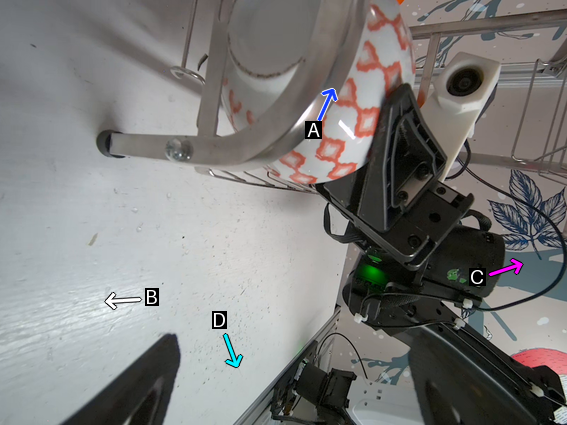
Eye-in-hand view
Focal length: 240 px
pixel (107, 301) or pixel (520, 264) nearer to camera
pixel (107, 301)
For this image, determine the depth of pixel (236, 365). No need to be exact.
34 cm
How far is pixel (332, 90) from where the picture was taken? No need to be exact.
8 cm
